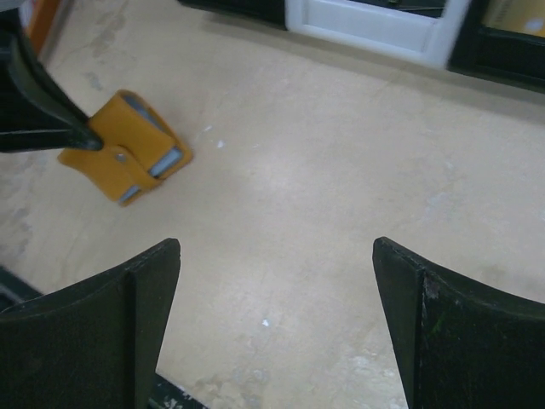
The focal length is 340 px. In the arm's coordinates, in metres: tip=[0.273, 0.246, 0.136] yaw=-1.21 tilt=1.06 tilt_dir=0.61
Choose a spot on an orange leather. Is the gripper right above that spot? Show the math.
Orange leather: at (134, 145)
Where the gripper would land: (340, 245)
Gap right in the image ~ -0.172 m
Gap up in the image ~ 0.090 m
Image right, in the arm's axes = (cos(yaw), sin(yaw)) = (cos(-1.21), sin(-1.21)) = (0.353, -0.936)
Image up, in the arm's axes = (-sin(yaw), cos(yaw)) = (0.936, 0.353)
Move = gap right * image right + gap up * image up = -0.172 * (0.353, -0.936) + 0.090 * (0.936, 0.353) = (0.024, 0.193) m
Goal = tip + move = (0.273, 0.246) + (0.024, 0.193) = (0.297, 0.439) m
Length of the move = sqrt(0.024**2 + 0.193**2) = 0.194 m
Lined up (within 0.02 m)? 0.194 >= 0.02, so no
